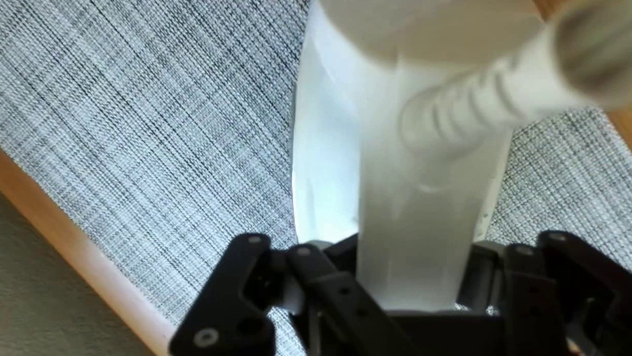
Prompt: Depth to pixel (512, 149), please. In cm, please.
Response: approx. 23.0 centimetres

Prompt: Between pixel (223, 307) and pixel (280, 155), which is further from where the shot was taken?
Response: pixel (280, 155)

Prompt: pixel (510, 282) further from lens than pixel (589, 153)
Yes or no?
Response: no

